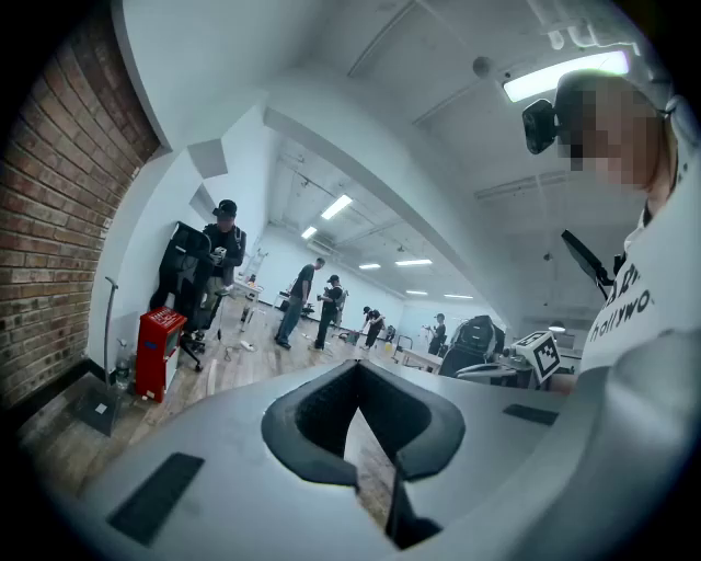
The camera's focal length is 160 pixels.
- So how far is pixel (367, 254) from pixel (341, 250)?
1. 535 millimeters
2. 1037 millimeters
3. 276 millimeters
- 2. 1037 millimeters
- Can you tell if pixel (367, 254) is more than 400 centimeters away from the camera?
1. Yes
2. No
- 1. Yes
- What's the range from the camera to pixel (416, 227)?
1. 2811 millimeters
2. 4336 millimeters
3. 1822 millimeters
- 3. 1822 millimeters
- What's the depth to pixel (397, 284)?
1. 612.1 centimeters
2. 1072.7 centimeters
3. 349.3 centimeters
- 1. 612.1 centimeters
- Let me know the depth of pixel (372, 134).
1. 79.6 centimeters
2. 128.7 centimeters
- 2. 128.7 centimeters
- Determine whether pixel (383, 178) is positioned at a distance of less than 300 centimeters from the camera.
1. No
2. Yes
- 2. Yes
